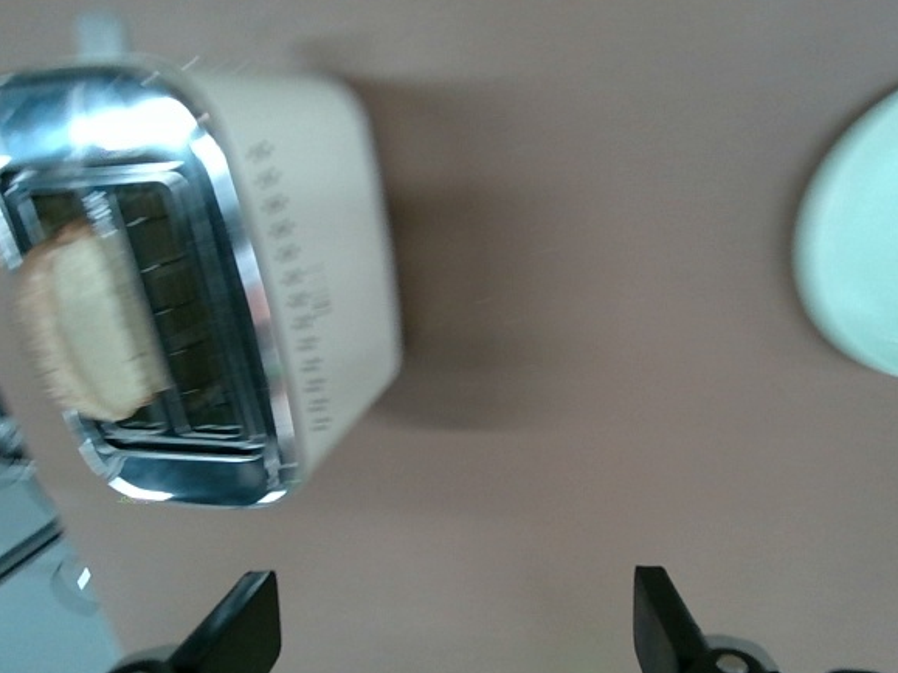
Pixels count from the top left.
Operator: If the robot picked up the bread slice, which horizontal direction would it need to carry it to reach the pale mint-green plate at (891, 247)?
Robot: Right
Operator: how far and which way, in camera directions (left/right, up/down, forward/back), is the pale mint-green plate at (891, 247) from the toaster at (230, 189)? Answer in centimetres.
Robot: 38.2 centimeters right, 0.9 centimeters down, 10.1 centimeters forward
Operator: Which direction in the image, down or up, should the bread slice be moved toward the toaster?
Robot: Up
